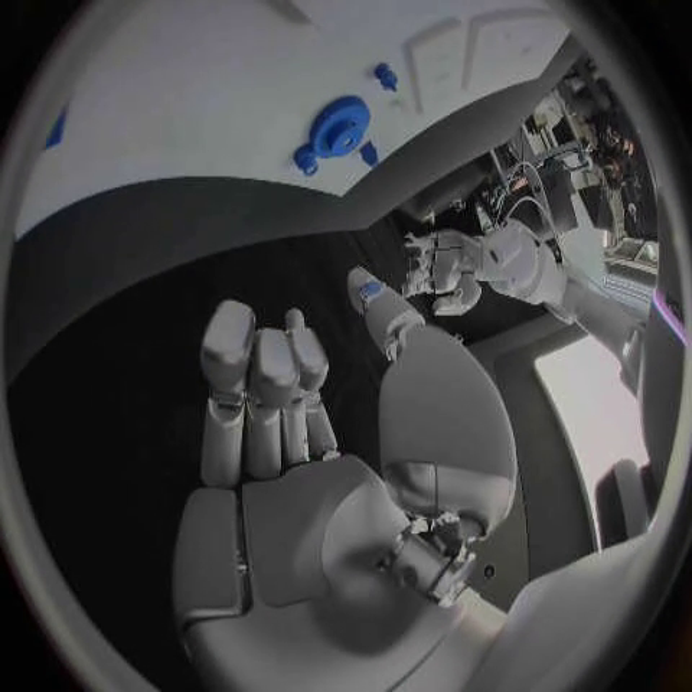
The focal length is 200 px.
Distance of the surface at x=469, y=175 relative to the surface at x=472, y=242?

~49.8 in.

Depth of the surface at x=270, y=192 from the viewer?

~7.9 in.

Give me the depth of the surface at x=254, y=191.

~7.1 in.

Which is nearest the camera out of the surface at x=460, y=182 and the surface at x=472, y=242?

The surface at x=472, y=242.

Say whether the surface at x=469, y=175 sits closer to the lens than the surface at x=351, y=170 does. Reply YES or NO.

NO.

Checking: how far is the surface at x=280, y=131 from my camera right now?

~4.7 in.

